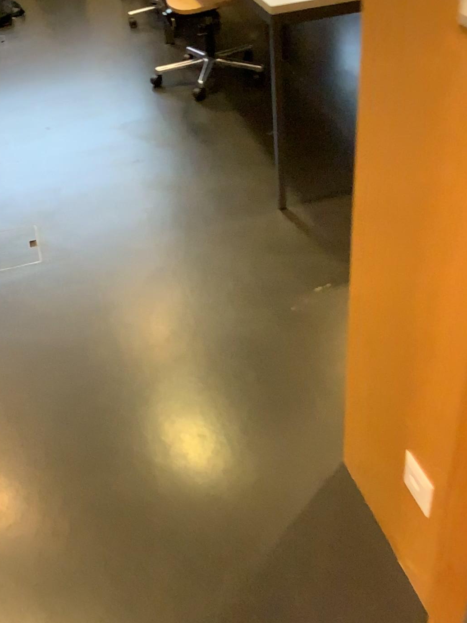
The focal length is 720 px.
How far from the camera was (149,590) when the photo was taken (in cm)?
151

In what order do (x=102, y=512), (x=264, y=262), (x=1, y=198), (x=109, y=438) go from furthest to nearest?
(x=1, y=198) → (x=264, y=262) → (x=109, y=438) → (x=102, y=512)

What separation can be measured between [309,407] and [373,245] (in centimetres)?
74

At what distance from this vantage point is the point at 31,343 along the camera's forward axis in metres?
2.21

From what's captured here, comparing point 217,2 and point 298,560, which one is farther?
point 217,2

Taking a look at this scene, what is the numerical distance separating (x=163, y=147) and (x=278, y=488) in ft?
6.53

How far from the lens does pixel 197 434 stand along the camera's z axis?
186 centimetres

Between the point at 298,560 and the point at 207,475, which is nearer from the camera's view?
the point at 298,560

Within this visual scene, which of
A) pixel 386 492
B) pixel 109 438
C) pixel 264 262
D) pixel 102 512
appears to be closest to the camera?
pixel 386 492

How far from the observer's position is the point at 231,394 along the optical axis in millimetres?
1973

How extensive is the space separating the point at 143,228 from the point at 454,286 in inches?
72.4

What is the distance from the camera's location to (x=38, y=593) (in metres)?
1.52

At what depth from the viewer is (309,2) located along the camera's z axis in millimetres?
2399

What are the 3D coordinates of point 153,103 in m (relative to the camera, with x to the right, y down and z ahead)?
(-0.42, -1.07, 3.72)

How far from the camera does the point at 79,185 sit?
304 cm

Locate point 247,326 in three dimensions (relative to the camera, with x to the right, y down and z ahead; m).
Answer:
(0.04, 0.05, 2.20)

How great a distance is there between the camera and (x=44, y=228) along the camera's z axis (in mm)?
2764

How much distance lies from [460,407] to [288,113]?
8.76 ft

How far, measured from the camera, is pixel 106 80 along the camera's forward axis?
4077mm

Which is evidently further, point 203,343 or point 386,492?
point 203,343

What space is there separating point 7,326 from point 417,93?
1656 millimetres

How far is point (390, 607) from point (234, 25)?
372cm

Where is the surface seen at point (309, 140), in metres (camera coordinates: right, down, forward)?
(0.33, -0.75, 3.20)
